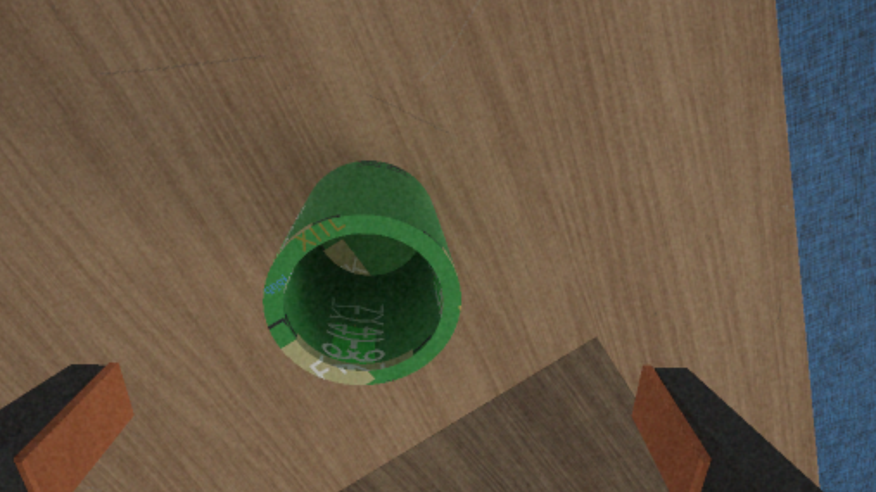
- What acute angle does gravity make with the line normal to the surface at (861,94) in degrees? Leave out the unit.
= 0
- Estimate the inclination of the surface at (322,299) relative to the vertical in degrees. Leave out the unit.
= 1
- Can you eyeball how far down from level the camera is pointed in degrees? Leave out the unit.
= 66
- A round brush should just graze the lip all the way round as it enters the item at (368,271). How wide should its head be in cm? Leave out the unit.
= 4
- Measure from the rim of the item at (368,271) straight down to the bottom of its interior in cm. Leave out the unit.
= 6
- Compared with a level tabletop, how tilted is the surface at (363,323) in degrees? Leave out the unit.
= 89
